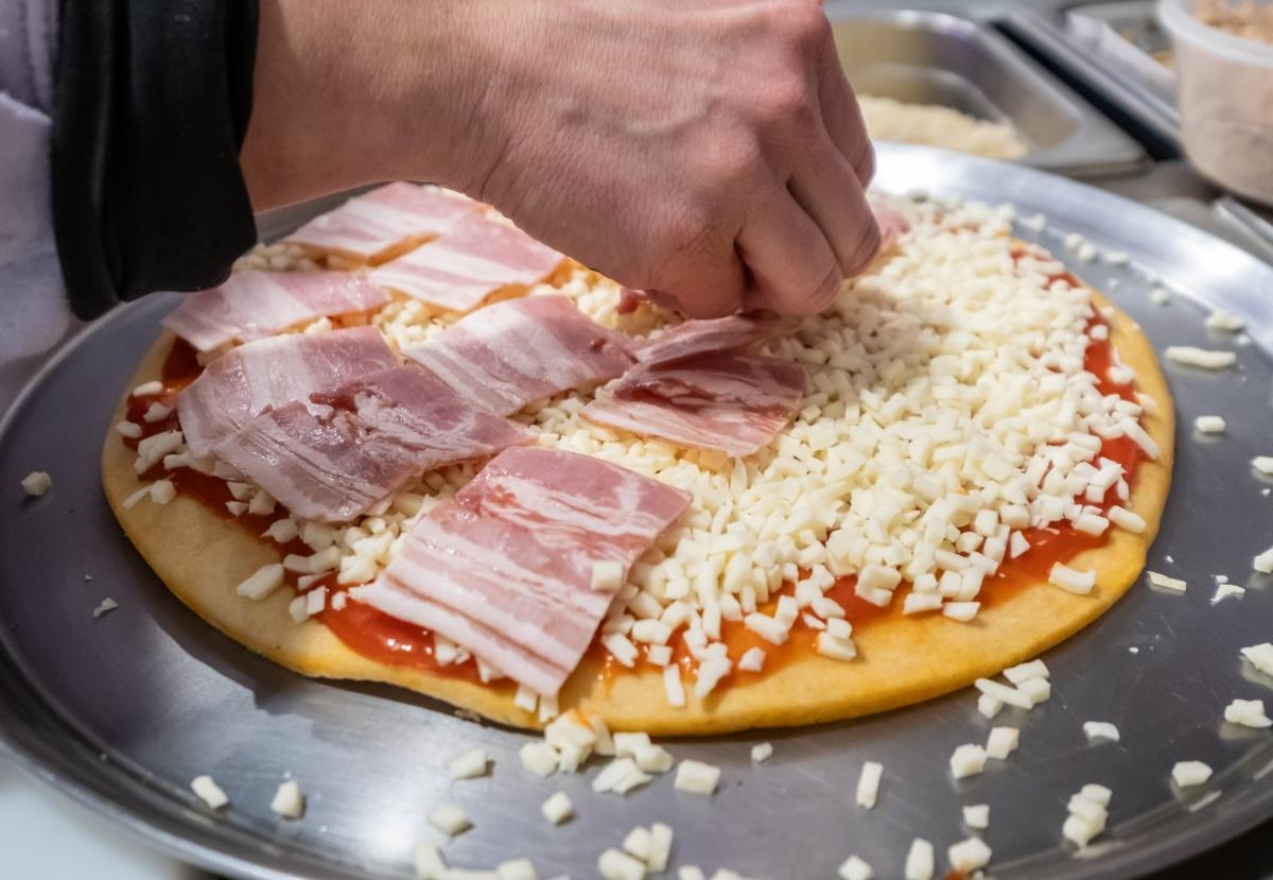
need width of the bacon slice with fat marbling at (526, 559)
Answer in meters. 0.055 m
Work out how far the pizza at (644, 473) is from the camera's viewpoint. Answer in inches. 18.9 in
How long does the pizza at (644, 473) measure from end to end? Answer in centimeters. 29.3 cm
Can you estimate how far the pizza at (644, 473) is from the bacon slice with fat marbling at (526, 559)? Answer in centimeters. 5.3 cm
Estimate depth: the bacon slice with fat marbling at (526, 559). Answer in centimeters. 44.2 cm
